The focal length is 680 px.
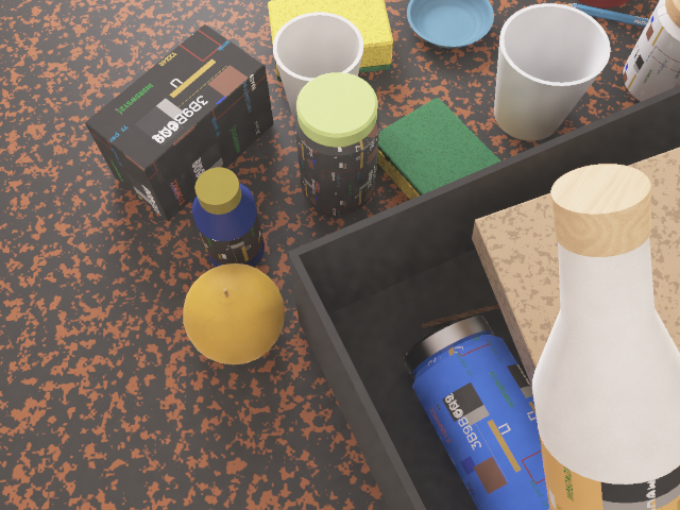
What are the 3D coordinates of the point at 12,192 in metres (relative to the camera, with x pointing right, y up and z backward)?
(-0.279, 0.053, -0.571)

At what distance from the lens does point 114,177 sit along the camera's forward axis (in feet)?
1.893

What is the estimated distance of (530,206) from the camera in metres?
0.405

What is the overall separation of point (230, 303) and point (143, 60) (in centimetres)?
30.1

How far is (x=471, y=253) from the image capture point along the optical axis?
541mm

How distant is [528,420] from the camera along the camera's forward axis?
1.368 feet

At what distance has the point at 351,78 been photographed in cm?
48.3

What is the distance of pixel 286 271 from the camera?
538 millimetres

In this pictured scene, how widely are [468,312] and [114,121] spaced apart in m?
0.300

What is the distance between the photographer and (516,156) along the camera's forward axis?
441 mm

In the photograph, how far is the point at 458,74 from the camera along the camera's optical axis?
24.55 inches

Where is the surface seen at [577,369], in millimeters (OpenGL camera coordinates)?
(87, -42, -253)

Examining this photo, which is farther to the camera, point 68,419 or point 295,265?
point 68,419

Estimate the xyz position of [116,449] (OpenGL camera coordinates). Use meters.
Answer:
(-0.158, -0.138, -0.477)

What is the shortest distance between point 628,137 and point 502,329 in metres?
0.163

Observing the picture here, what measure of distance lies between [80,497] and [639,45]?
0.561 metres

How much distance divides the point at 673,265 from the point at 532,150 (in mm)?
111

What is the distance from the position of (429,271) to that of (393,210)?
4.85 inches

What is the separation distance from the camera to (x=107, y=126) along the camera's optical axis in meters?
0.506
